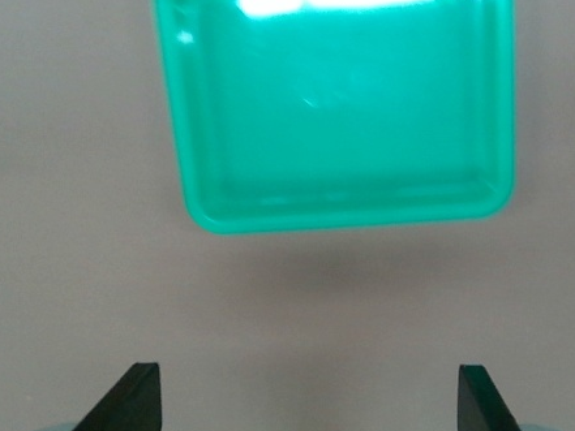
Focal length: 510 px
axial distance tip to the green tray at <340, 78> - 0.361 meters.
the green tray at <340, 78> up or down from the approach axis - Up.
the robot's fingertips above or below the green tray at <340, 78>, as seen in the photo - Below.
